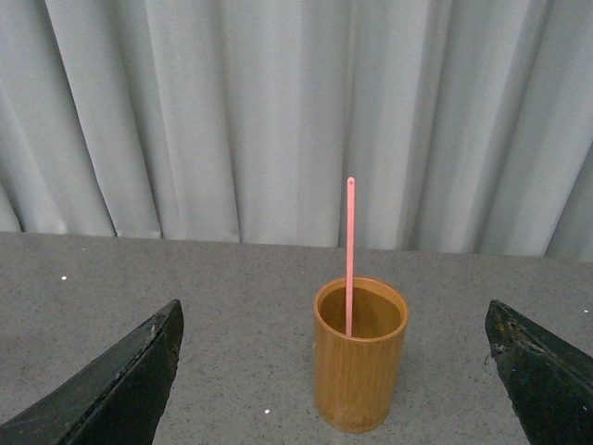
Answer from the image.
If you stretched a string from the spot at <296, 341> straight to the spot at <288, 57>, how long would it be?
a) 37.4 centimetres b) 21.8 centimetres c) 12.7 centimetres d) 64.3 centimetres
a
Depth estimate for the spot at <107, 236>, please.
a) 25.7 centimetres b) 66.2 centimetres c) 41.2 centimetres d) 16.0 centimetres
b
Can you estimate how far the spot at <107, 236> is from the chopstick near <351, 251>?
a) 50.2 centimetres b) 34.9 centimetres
a
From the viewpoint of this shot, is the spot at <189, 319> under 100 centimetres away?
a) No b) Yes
b
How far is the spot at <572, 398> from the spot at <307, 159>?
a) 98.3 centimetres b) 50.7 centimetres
b
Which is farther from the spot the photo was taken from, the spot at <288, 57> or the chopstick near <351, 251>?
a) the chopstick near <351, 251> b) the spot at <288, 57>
b
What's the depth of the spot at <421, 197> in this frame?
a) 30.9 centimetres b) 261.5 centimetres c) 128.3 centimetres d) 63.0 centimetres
d
